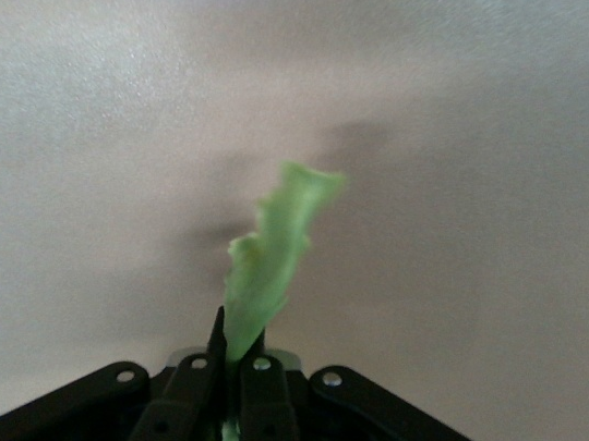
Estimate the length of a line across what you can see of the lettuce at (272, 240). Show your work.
Real span ≈ 6.7 cm
Edge pixels: (225, 337), (309, 167)
Apparent span = √((309 − 225)² + (337 − 167)²) = 190 px
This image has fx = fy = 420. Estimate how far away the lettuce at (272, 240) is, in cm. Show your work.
Distance = focal length × real span / apparent span = 420 × 6.7 / 190 = 14.8 cm
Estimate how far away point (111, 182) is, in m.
0.16
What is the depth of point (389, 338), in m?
0.18
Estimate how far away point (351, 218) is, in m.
0.17
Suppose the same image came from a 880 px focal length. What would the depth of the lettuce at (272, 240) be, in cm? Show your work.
Distance = focal length × real span / apparent span = 880 × 6.7 / 190 = 31.0 cm
